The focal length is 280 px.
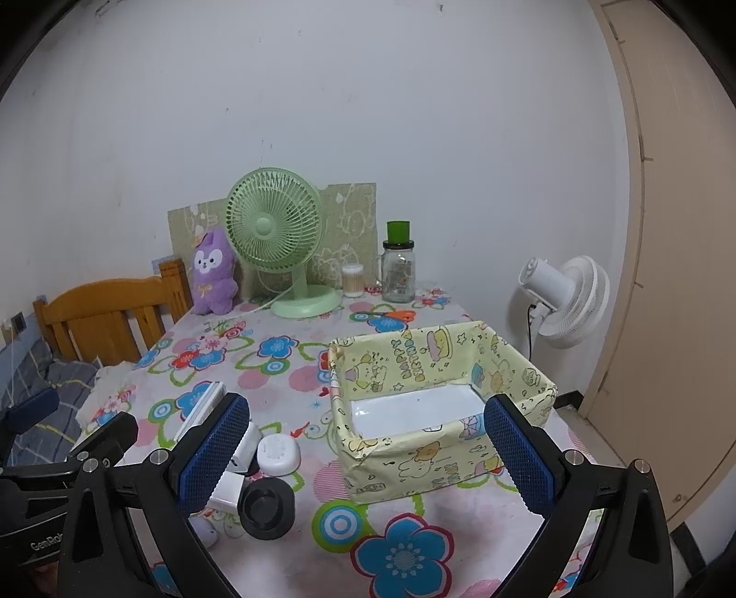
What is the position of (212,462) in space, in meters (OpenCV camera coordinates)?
(-0.049, 0.047, 0.072)

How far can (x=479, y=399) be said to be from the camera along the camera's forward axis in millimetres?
334

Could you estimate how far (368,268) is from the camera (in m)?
0.766

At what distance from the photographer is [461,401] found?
335 mm

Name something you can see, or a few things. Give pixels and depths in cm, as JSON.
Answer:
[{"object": "white floor fan", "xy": [568, 299], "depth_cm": 63.8}, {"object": "yellow patterned box", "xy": [442, 405], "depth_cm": 33.1}]

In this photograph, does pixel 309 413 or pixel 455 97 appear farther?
pixel 455 97

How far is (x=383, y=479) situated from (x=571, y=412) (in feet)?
4.797

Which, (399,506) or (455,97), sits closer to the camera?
(399,506)

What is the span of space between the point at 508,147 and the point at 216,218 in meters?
0.860

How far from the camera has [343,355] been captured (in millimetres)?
316

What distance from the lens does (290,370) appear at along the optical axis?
0.433m

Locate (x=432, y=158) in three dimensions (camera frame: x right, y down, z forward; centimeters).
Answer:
(17.7, -41.9, 65.9)

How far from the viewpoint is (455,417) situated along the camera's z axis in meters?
0.310

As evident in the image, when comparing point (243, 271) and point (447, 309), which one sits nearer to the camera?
point (447, 309)

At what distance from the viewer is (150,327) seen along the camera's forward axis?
717mm

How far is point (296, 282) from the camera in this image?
64.2cm

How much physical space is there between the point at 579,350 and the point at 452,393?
3.526ft

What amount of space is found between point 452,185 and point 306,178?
390 millimetres
